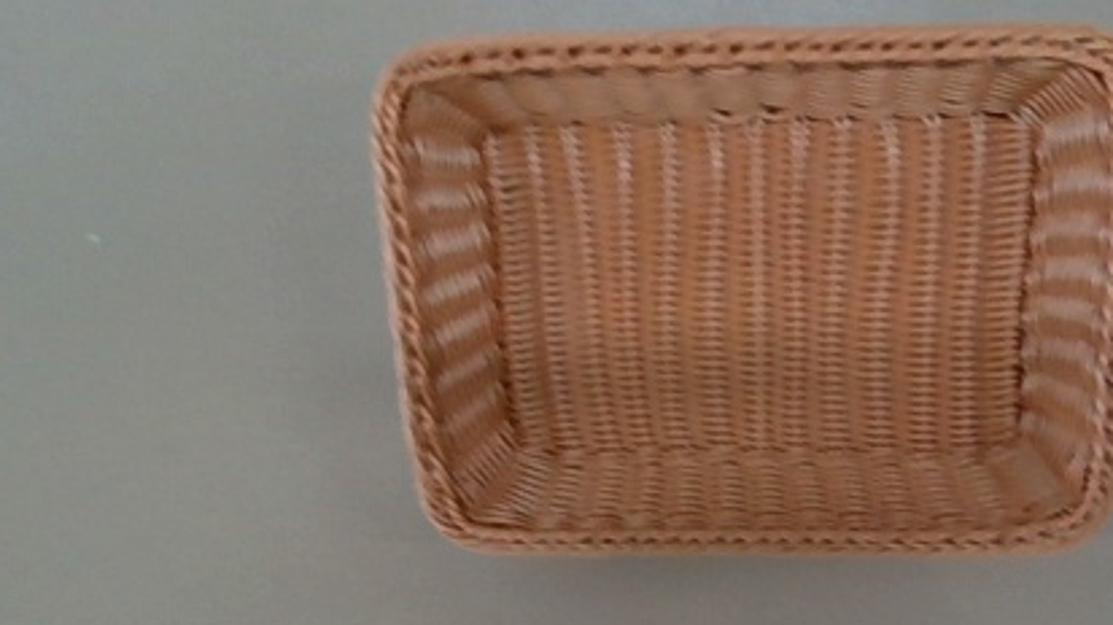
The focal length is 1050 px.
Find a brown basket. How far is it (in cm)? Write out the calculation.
Position in the image: (742, 289)
Edges: (759, 30), (759, 548)
Apparent size = 548 - 30 = 518 px
Real size ≈ 24.0 cm
Distance = focal length * real size / apparent size = 1050 * 24.0 / 518 = 48.6 cm
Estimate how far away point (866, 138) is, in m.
0.509
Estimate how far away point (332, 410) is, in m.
0.574
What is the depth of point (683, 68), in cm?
46.0
